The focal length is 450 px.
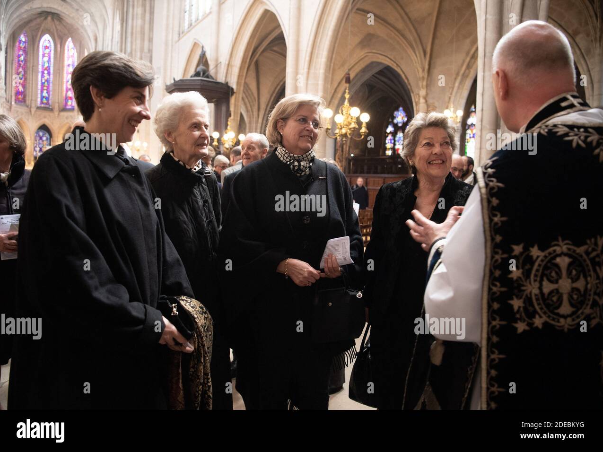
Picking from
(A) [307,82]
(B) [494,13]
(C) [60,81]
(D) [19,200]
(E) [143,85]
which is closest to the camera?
(E) [143,85]

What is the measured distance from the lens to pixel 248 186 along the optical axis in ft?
7.36

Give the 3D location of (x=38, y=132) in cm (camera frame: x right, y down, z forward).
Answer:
(-1971, -700, 3401)

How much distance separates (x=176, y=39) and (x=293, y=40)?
1016 centimetres

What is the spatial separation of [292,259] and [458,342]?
82cm

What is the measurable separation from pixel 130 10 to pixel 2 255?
2352 cm

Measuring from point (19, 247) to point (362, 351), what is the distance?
1487 mm

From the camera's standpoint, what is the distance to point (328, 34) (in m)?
11.3

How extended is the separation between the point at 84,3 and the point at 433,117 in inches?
1420

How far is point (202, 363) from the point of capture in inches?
64.9

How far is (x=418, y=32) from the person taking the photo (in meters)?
14.8

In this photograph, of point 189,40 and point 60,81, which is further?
point 60,81

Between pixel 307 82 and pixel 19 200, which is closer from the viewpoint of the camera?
pixel 19 200

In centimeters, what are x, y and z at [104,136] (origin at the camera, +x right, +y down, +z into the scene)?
(-67, -31, 155)

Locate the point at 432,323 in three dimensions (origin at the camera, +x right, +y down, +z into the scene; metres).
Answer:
(0.40, 0.30, 1.41)

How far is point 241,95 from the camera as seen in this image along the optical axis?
1588cm

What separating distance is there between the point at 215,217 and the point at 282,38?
1812 cm

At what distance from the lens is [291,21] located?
1206 cm

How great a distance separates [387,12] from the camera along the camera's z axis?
15.1m

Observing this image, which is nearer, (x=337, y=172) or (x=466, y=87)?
(x=337, y=172)

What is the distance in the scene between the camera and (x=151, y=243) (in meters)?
1.60

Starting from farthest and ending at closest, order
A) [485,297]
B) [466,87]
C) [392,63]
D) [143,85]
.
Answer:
[392,63] → [466,87] → [143,85] → [485,297]

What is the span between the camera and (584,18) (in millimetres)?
11526
